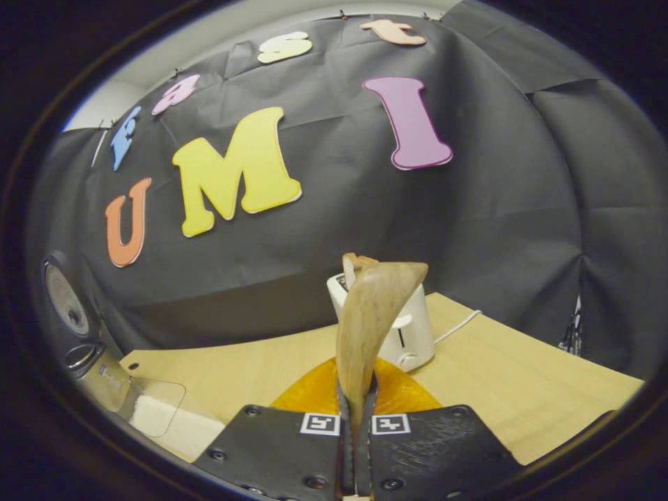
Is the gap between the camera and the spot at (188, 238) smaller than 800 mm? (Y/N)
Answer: Y
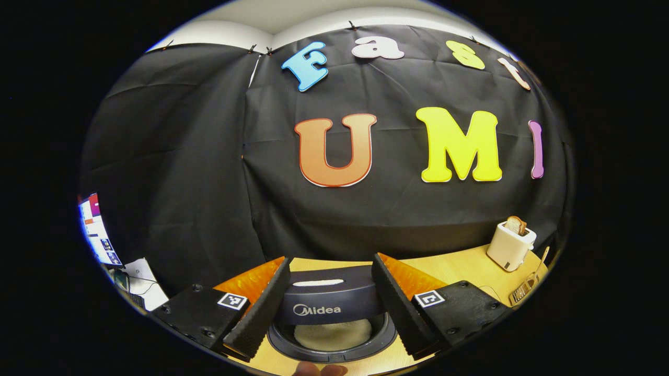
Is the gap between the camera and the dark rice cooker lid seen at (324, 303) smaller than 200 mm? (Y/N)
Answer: Y
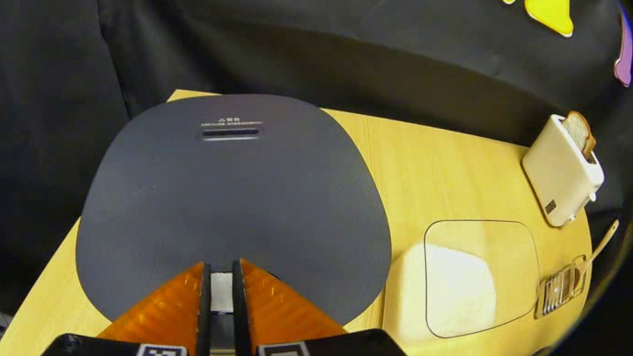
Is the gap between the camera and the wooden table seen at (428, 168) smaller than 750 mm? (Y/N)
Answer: Y
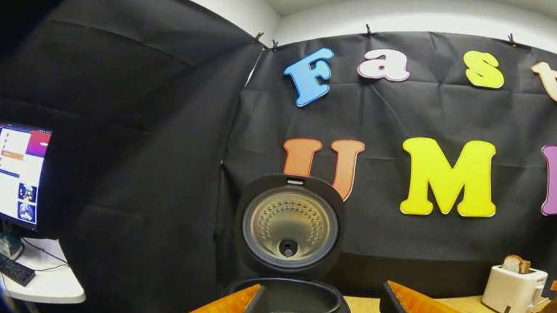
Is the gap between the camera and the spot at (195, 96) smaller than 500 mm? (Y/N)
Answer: N
